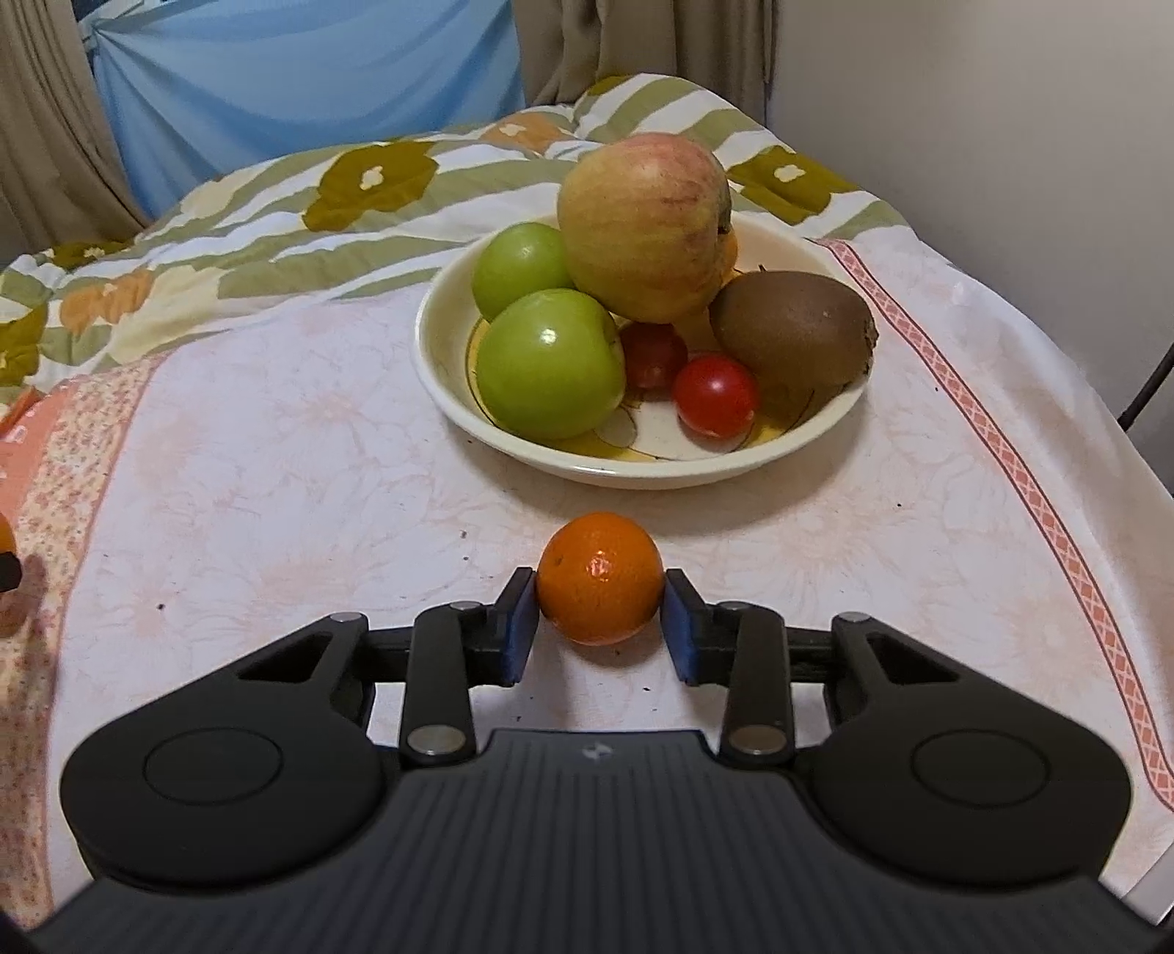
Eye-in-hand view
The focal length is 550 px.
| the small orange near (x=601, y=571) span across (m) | 0.032 |
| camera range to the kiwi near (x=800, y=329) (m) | 0.177 |
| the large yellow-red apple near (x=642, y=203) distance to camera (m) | 0.162 |
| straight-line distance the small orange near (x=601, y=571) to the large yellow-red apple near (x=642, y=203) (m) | 0.114 |
